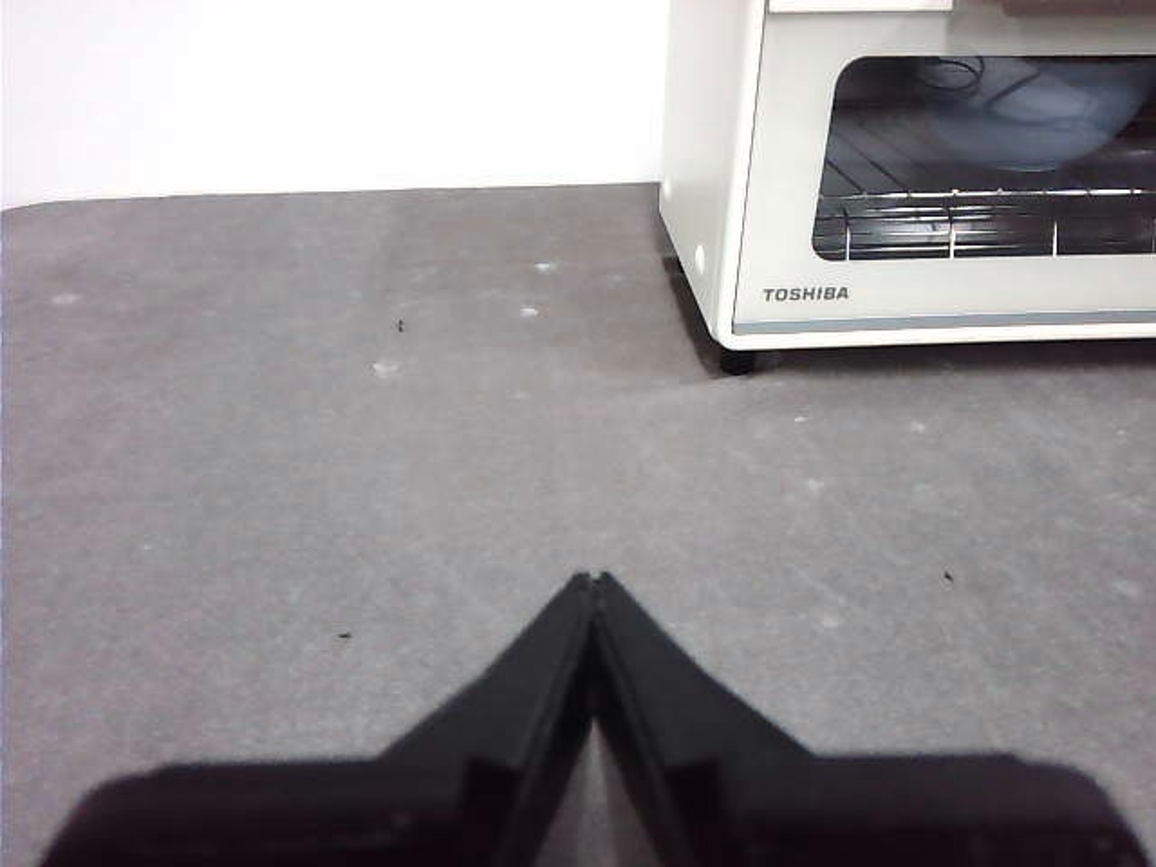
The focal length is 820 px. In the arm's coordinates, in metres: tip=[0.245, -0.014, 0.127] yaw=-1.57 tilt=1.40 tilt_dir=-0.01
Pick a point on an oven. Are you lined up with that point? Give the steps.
Oven: pixel (905, 298)
Where the gripper would land if it went straight down: below the image
Error right in the image ~ 0.151 m
Error up in the image ~ 0.282 m
Image right, in the arm's axes = (cos(yaw), sin(yaw)) = (cos(-1.57), sin(-1.57)) = (0.001, -1.000)
Image up, in the arm's axes = (-sin(yaw), cos(yaw)) = (1.000, 0.001)
Move = error right * image right + error up * image up = 0.151 * (0.001, -1.000) + 0.282 * (1.000, 0.001) = (0.282, -0.151) m
Goal = tip + move = (0.245, -0.014) + (0.282, -0.151) = (0.527, -0.165) m
Length of the move = sqrt(0.282**2 + (-0.151)**2) = 0.320 m
Lined up (within 0.02 m)? 0.320 >= 0.02, so no
